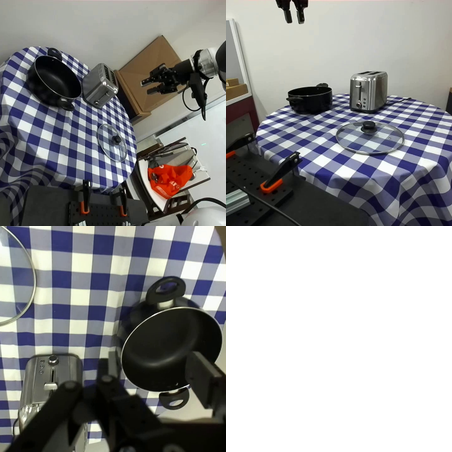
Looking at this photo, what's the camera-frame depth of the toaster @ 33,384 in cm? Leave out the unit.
53.1
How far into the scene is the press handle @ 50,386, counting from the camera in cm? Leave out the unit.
49.6
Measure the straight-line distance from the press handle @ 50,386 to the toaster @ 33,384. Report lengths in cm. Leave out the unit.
5.9
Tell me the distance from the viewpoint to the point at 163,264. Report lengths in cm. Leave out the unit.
53.8
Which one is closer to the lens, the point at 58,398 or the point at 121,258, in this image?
point at 58,398
